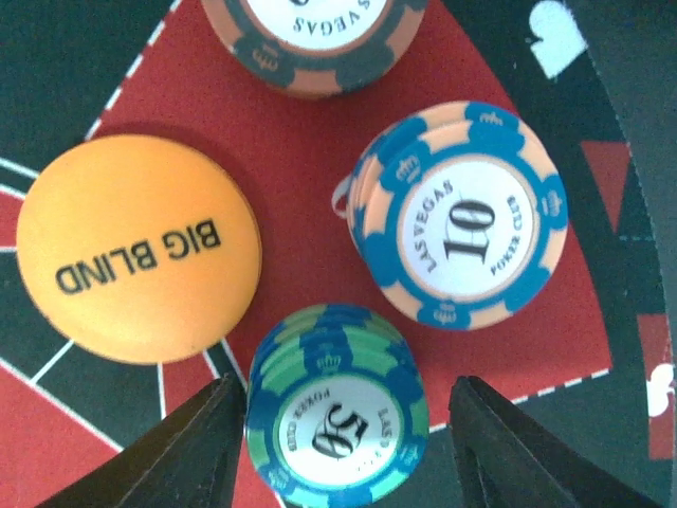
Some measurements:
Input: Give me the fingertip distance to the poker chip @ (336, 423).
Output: Close to 0.9 centimetres.
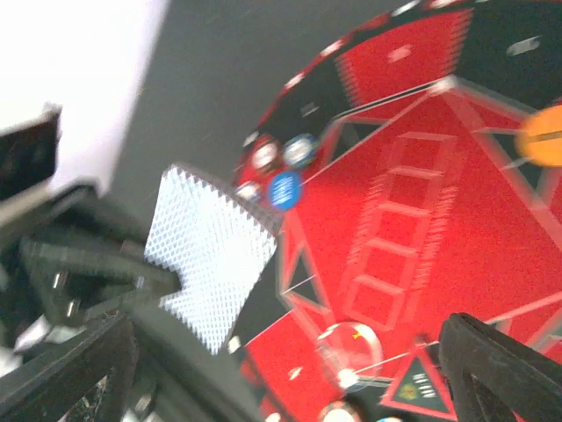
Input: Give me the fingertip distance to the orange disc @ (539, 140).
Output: Close to 28.0 centimetres.
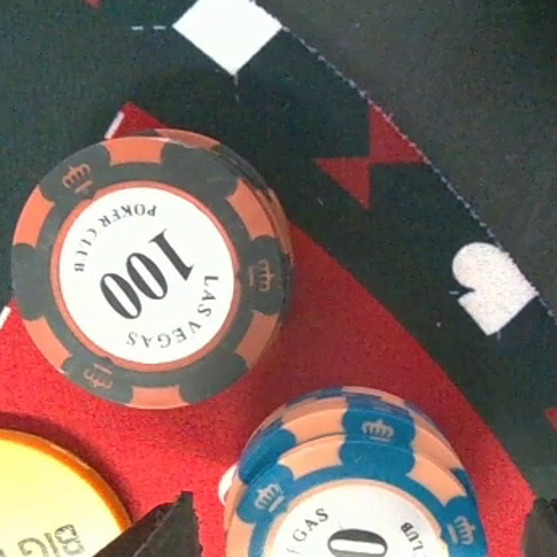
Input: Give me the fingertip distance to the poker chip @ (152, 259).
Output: Close to 5.1 centimetres.
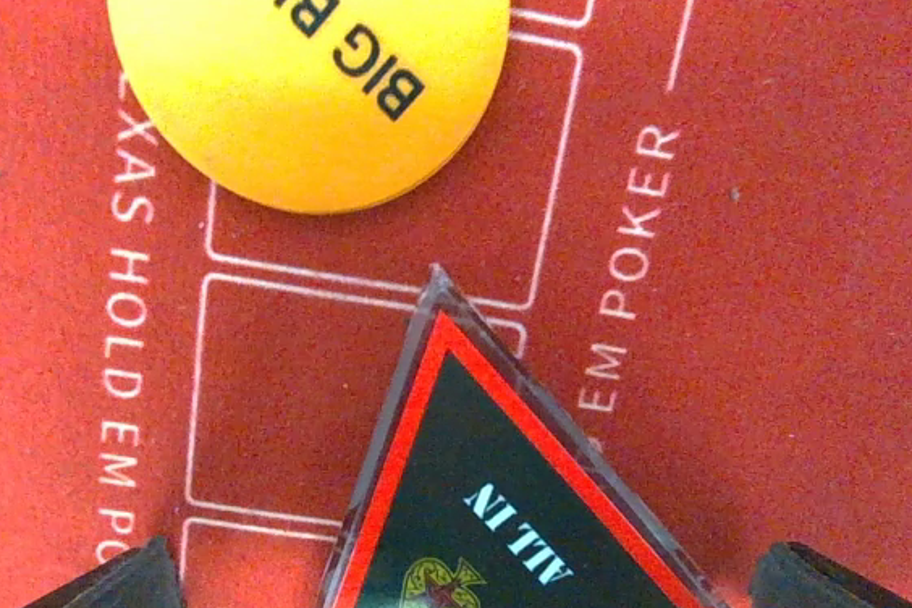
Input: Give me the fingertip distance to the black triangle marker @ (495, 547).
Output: Close to 1.1 centimetres.
